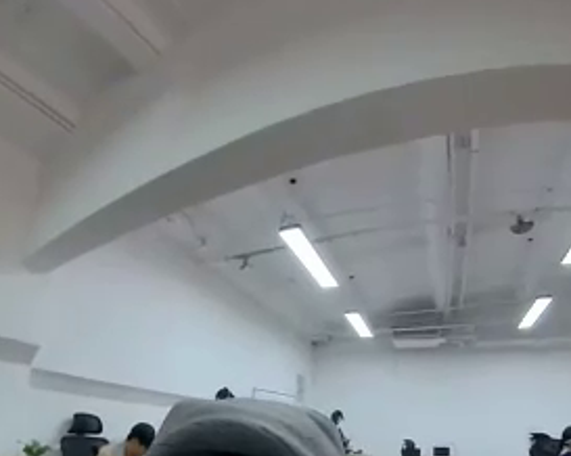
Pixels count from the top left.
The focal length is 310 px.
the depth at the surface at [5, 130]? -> 222.7 centimetres
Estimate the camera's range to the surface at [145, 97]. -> 190.0 centimetres
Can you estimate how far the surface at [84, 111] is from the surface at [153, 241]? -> 159.2 centimetres
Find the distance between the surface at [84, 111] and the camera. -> 244.7 centimetres
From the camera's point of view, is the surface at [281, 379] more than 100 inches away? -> Yes
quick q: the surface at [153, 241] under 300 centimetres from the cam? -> No
